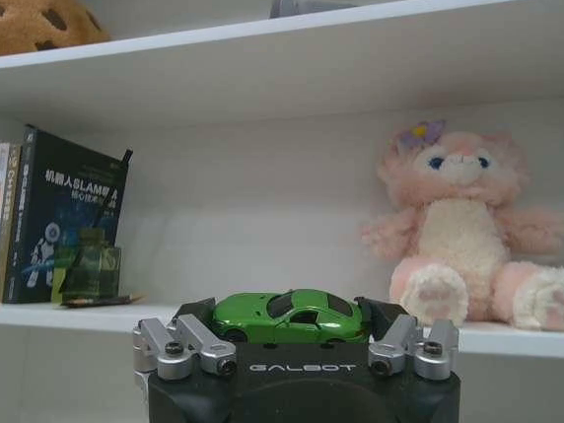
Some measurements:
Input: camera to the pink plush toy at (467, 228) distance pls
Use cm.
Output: 46 cm
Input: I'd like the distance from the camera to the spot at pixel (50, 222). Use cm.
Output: 58 cm
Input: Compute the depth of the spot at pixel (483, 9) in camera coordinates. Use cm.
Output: 40 cm
